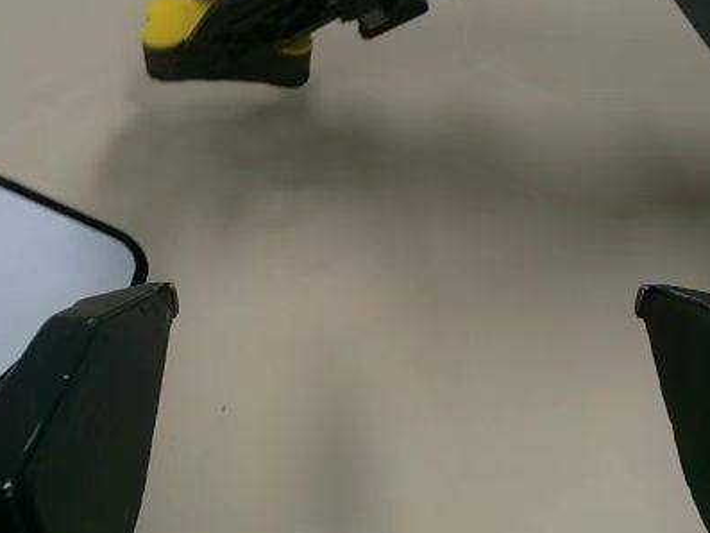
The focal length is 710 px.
In this picture, how far from the camera is point (267, 115)?
(A) 17.1 centimetres (B) 8.2 centimetres (C) 35.6 centimetres (D) 3.9 centimetres
(C)
Need to know if point (290, 11) is further from the camera than point (38, 372).
(A) No (B) Yes
(B)
Which is the closer of the two, point (188, 50) or point (83, 394)?
(A) point (83, 394) (B) point (188, 50)
(A)
How far back from the lens is point (124, 315)?
(A) 17.1 centimetres (B) 8.3 centimetres
(B)
Can you tell how far point (680, 439) is from the camera?
(A) 9.3 centimetres (B) 4.8 centimetres (C) 18.1 centimetres
(A)
What's the length of the vector from point (83, 394) to point (267, 115)?
(A) 3.0 centimetres (B) 30.1 centimetres (C) 14.0 centimetres (D) 6.5 centimetres
(B)
